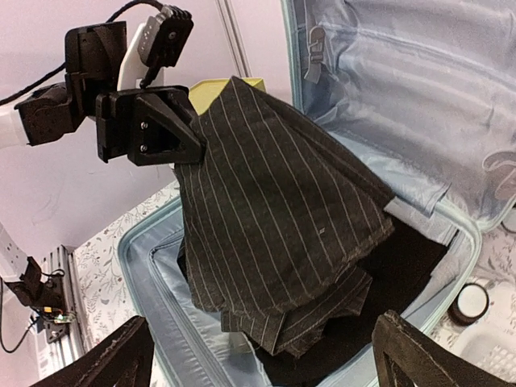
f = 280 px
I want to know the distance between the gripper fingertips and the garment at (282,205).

Roughly 9.0 centimeters

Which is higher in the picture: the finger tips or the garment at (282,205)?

The garment at (282,205)

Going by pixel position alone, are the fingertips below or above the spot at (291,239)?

Below

